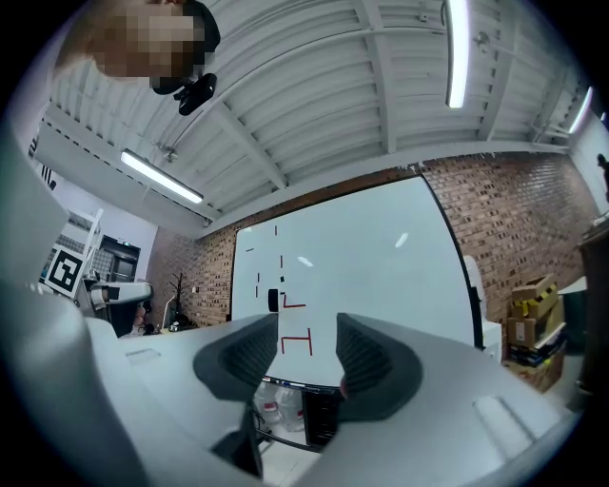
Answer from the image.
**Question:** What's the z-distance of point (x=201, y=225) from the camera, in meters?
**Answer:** 2.591 meters

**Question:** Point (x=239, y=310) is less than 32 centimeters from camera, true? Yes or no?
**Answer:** no

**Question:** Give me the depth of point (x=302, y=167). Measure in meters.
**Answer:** 1.917 meters

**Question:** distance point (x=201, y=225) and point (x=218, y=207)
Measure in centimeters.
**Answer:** 58.9 centimeters

